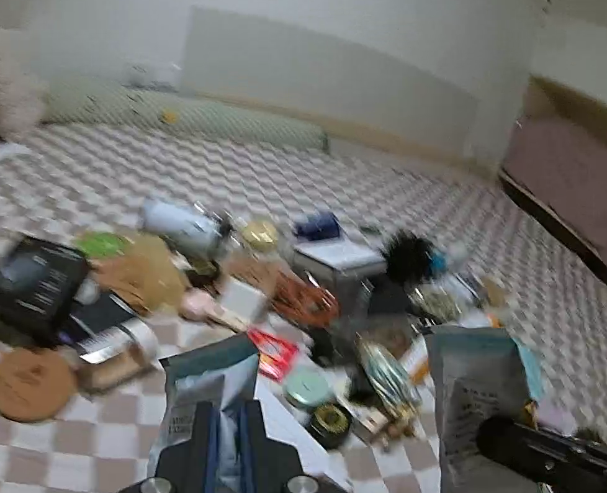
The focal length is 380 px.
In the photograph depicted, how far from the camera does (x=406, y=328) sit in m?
0.51

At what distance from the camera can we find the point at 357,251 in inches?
23.45

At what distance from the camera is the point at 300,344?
1.520 feet

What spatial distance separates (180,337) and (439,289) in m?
0.41

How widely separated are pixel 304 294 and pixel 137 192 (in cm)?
42.3

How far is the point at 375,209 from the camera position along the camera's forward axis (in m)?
0.95

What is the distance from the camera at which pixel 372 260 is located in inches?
22.27

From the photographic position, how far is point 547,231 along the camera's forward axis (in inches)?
53.71

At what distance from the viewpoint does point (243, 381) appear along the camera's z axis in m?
0.12

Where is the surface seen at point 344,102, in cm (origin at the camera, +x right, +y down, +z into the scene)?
(16.7, -52.5, 132.4)

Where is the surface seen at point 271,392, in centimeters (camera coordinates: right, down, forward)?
(-3.1, 15.5, 38.3)

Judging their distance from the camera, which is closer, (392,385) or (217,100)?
(392,385)

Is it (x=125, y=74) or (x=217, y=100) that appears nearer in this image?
(x=125, y=74)

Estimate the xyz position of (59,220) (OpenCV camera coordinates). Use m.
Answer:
(-0.396, -0.058, 0.536)

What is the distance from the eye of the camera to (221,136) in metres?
1.11

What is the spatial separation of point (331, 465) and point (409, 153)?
4.497ft

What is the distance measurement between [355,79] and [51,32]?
1.04 meters

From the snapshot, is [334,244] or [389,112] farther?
[389,112]

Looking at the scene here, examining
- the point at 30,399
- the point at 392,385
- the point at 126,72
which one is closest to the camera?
the point at 30,399

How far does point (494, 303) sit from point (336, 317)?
44.0 cm

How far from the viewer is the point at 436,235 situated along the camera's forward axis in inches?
36.69

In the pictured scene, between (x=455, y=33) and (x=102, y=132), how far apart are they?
1326mm

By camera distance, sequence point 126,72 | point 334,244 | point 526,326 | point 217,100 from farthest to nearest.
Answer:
point 217,100 > point 126,72 > point 526,326 > point 334,244
